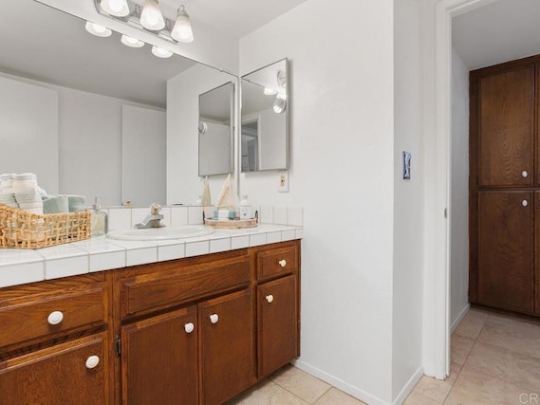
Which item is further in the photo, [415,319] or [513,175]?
[513,175]

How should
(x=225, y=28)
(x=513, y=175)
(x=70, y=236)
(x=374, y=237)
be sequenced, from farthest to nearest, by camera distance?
1. (x=513, y=175)
2. (x=225, y=28)
3. (x=374, y=237)
4. (x=70, y=236)

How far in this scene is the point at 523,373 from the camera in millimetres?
1752

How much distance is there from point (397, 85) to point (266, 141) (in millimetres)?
821

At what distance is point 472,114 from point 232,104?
7.12 feet

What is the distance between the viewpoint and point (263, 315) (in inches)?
58.6

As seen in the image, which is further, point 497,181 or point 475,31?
point 497,181

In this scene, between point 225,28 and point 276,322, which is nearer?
point 276,322

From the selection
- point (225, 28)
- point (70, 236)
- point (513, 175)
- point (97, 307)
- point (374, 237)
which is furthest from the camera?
point (513, 175)

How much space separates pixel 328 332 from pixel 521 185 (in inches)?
83.5

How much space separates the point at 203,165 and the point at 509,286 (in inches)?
106

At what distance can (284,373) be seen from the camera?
67.5 inches

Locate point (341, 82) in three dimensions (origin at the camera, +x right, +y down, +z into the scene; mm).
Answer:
(368, -620, 1562)

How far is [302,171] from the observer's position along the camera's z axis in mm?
1746

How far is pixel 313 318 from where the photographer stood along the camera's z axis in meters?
1.69

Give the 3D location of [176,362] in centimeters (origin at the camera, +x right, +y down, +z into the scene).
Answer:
(-36, 61, 114)

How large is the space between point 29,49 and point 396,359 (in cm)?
217

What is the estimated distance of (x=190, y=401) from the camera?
1.19 metres

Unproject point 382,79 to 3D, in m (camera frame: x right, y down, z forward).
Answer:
(0.53, -0.58, 1.41)

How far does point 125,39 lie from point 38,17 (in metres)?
0.37

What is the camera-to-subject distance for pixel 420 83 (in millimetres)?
1697

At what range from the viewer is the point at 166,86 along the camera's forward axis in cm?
174

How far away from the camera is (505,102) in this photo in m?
2.55
